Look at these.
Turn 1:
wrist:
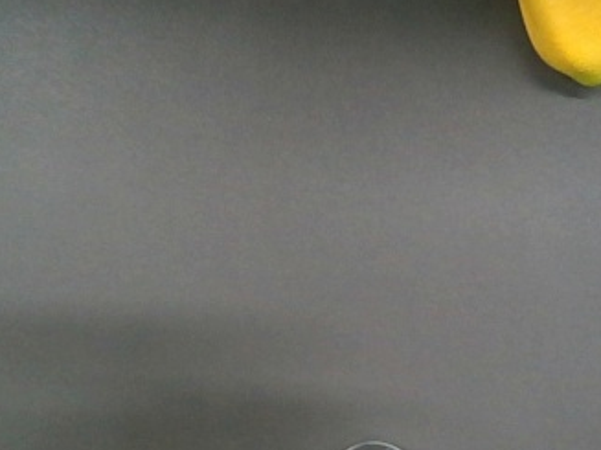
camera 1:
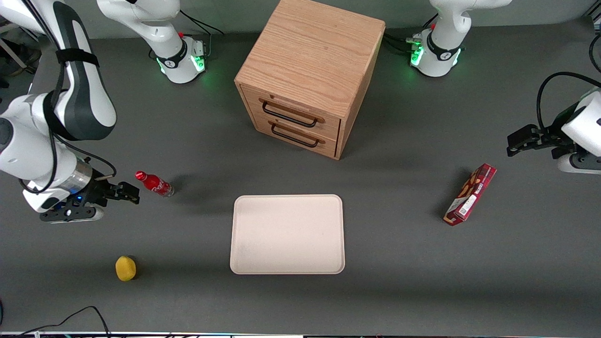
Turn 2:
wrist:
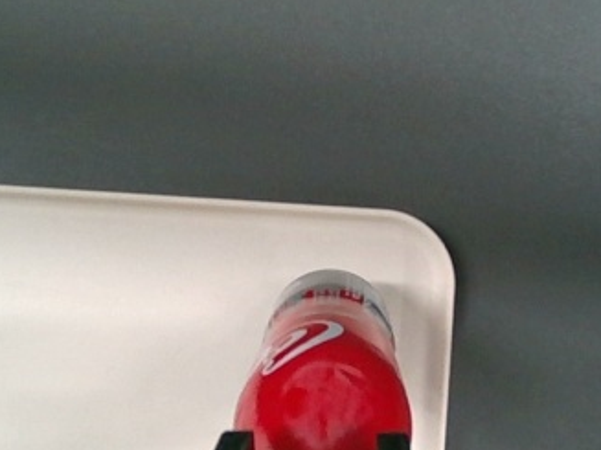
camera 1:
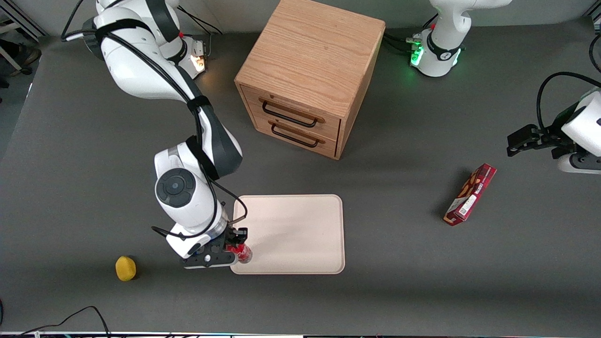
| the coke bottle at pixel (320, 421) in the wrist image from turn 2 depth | 16.8 cm |
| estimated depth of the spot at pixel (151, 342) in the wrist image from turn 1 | 41.2 cm |
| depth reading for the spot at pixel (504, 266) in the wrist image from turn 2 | 34.4 cm |
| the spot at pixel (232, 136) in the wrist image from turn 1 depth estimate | 40.2 cm |
